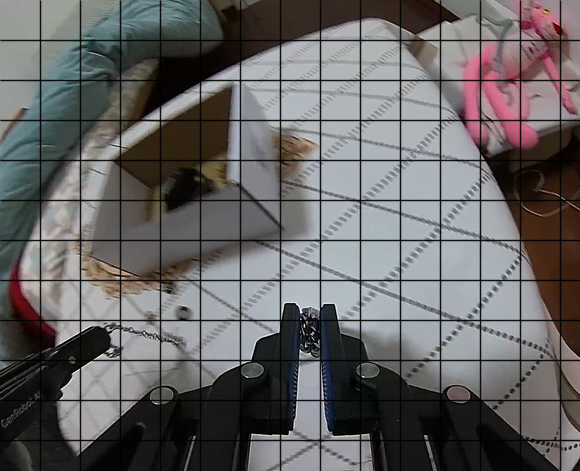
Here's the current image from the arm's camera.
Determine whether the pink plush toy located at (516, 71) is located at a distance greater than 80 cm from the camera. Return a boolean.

false

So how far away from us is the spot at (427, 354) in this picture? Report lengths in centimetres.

15.6 cm

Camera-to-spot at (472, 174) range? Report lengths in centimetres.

18.5 cm

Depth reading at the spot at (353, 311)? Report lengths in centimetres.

18.7 cm

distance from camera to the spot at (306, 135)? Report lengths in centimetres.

26.6 cm

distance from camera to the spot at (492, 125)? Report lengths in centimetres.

43.2 cm

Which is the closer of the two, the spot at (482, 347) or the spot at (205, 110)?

the spot at (482, 347)

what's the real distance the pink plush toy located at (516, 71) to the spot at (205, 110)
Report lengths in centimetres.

65.6 cm

